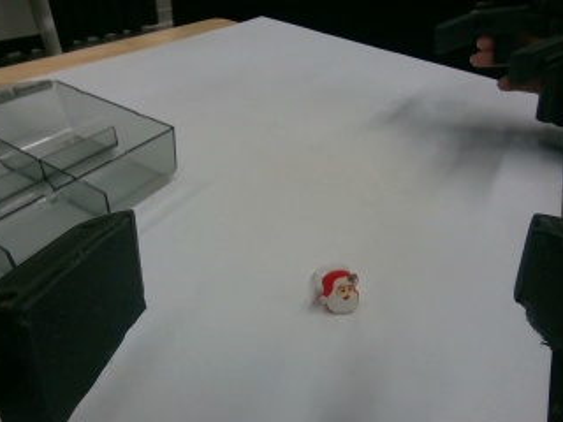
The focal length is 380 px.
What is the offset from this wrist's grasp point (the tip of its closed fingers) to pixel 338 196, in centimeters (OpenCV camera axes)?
(3.0, -1.8, 17.7)

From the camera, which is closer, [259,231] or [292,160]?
[259,231]

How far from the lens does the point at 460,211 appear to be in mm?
288

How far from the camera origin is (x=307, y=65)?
0.50m

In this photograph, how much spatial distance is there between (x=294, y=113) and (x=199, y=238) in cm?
20.3

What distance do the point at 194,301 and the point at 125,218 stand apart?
0.13 metres

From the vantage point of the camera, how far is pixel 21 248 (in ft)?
0.64

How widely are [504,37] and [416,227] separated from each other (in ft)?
0.68

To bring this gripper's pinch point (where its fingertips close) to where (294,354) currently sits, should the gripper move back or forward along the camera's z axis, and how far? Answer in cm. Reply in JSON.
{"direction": "forward", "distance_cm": 7.4}

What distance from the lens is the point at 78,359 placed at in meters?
0.07

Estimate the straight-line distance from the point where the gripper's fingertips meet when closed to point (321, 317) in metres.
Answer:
0.10

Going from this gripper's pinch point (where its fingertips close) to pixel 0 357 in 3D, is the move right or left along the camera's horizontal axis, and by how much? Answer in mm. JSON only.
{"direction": "left", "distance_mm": 55}

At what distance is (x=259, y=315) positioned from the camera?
0.20m

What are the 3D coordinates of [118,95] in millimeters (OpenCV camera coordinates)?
(-164, -116, 386)

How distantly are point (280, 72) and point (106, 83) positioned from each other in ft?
0.66

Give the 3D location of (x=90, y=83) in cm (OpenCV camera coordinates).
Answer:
(-20.1, -13.4, 40.3)

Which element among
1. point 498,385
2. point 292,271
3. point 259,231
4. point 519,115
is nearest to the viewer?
point 498,385

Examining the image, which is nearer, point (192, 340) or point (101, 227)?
point (101, 227)

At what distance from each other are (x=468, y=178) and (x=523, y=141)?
119 mm

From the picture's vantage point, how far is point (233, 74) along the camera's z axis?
0.46 meters

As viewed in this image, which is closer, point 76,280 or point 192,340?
point 76,280

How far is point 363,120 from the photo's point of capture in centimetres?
39.4

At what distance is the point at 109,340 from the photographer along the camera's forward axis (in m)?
0.08

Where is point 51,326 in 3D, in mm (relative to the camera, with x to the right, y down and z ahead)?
(-37, 18, 61)

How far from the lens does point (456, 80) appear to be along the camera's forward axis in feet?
1.69

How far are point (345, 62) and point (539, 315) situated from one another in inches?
20.12

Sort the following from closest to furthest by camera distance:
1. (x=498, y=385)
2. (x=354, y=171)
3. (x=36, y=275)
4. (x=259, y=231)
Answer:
(x=36, y=275), (x=498, y=385), (x=259, y=231), (x=354, y=171)
